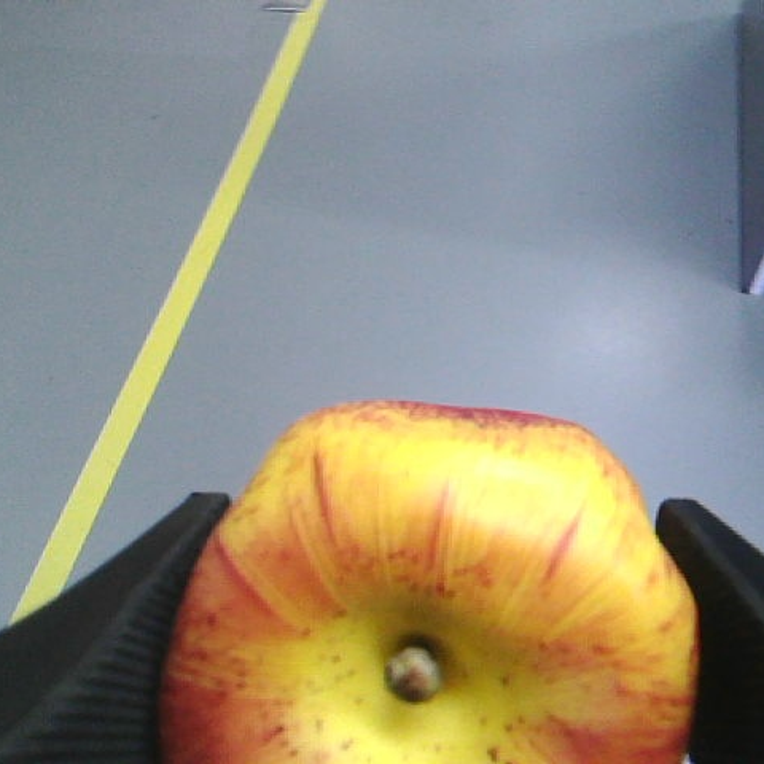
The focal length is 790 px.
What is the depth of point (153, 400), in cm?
137.7
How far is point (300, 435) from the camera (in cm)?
10.7
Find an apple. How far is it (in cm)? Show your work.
Position in the image: (433, 581)
Opposite edges: (190, 582), (685, 582)
Size in the image = 685 - 190 = 495 px
Real size ≈ 6.3 cm
Distance = focal length · real size / size in the image = 790 · 6.3 / 495 = 10.1 cm
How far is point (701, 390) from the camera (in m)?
1.314
